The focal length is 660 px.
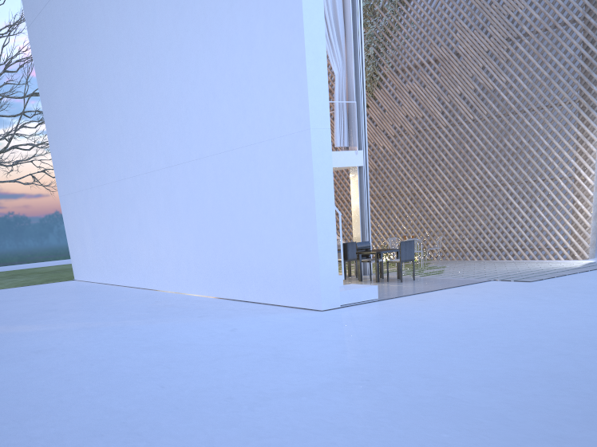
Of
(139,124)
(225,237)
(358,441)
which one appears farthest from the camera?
(139,124)

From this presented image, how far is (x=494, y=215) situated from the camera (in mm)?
8932

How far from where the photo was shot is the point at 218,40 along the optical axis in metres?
6.68

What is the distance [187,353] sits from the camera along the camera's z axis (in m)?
4.23

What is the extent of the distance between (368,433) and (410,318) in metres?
2.60

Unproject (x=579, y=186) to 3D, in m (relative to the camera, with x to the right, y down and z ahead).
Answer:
(3.20, -0.38, 8.15)

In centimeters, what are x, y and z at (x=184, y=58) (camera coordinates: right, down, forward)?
(-111, -150, 728)

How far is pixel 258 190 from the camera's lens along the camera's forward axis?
630cm

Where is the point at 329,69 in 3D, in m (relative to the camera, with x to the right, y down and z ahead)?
(0.45, -2.13, 11.12)

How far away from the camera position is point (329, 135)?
567 centimetres

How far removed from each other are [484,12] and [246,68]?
12.9ft

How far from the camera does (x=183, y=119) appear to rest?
7.47 m

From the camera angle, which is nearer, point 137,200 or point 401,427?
point 401,427

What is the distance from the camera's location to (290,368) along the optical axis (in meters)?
3.54

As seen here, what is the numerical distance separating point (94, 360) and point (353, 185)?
4.69 m

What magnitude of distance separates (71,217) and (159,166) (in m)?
4.04

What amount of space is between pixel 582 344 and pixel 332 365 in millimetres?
1350

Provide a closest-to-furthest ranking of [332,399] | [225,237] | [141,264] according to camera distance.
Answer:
[332,399] < [225,237] < [141,264]

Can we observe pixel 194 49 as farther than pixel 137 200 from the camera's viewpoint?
No

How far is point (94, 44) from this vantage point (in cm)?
939

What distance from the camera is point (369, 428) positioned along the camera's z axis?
2.41m

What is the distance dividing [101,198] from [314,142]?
5323 mm

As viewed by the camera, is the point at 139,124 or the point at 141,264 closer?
the point at 139,124
